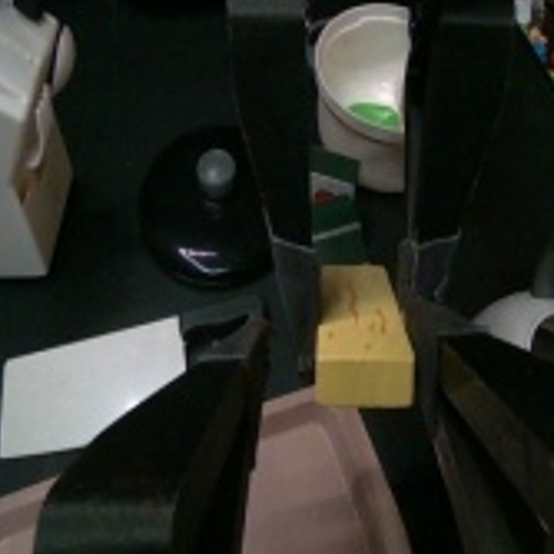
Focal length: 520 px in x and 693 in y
**Question:** Looking at this photo, is point <104, 194> farther from the camera than point <283, 552>?
Options: No | Yes
**Answer:** Yes

**Question:** Camera distance of point <413, 422>?
Options: 12.5 inches | 23.5 inches
**Answer:** 12.5 inches

**Question:** Let me check the distance from point <283, 552> to point <187, 230>.
Options: 6.9 inches | 3.8 inches
**Answer:** 6.9 inches

**Question:** Distance between point <300, 462> and point <413, 422> please
Options: 2.9 inches | 1.3 inches
**Answer:** 2.9 inches

**Question:** I'd like to know how much farther point <187, 230> is than point <300, 462> from where the camera is.
Options: 2.6 inches | 4.1 inches
**Answer:** 2.6 inches

**Question:** Check the photo: how much farther is point <492, 270> than point <64, 422>?
Options: 0.9 inches | 0.6 inches | 1.4 inches | 2.2 inches
**Answer:** 2.2 inches

**Question:** How far is point <492, 270> away from point <64, 422>?
Options: 19.0 inches | 11.6 inches | 31.0 inches | 50.5 inches
**Answer:** 11.6 inches

